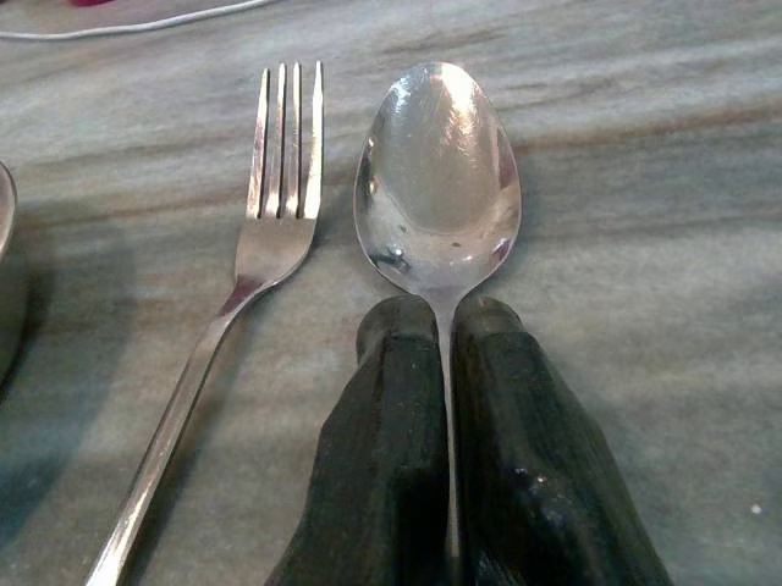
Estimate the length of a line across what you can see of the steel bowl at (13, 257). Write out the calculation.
Physical span ≈ 4.7 cm
Endpoints: (13, 183), (13, 359)
Span in pixels = 359 - 183 = 176 px
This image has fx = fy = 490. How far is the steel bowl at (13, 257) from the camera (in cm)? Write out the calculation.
Depth = focal length × physical span / span in pixels = 490 × 4.7 / 176 = 13.1 cm
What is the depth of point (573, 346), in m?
0.098
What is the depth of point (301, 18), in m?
0.235
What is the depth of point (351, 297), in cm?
11.8
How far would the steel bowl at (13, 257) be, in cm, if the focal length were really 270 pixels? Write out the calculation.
Depth = focal length × physical span / span in pixels = 270 × 4.7 / 176 = 7.2 cm
